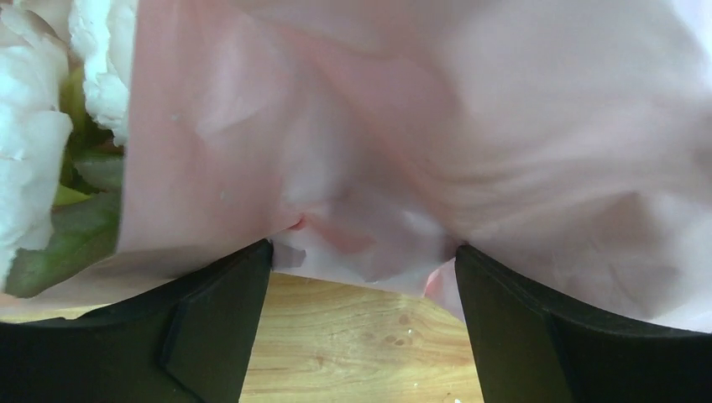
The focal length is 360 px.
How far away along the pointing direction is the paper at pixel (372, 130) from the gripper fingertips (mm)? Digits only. 43
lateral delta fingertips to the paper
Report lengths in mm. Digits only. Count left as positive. -4
